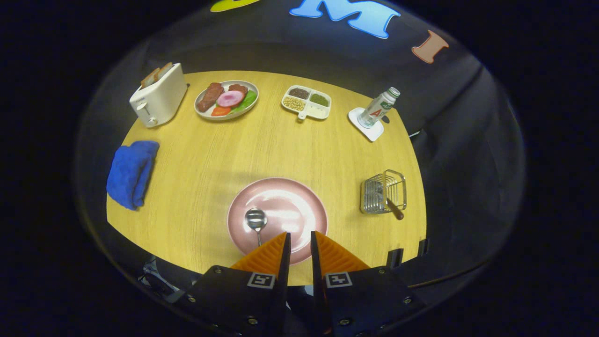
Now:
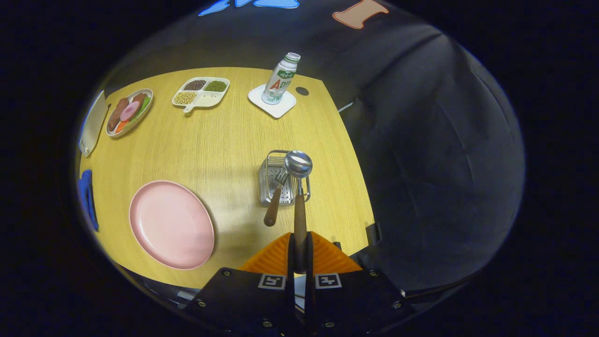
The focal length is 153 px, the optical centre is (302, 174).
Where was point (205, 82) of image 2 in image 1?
[308, 93]
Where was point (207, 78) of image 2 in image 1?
[308, 89]
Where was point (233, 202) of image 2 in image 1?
[340, 206]
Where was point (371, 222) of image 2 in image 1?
[424, 237]
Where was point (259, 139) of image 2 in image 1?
[361, 157]
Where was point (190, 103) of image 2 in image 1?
[302, 111]
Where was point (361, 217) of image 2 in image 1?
[418, 233]
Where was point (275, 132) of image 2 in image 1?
[371, 153]
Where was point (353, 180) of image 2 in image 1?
[418, 202]
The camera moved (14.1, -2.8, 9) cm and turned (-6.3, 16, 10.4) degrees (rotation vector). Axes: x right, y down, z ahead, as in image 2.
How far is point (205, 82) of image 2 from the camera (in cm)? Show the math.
In image 1: (308, 93)
Lens distortion: too large to triangulate
Depth by eye ≈ 33.0 cm
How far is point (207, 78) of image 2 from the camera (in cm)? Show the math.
In image 1: (308, 89)
Lens distortion: too large to triangulate
Depth by eye ≈ 33.5 cm
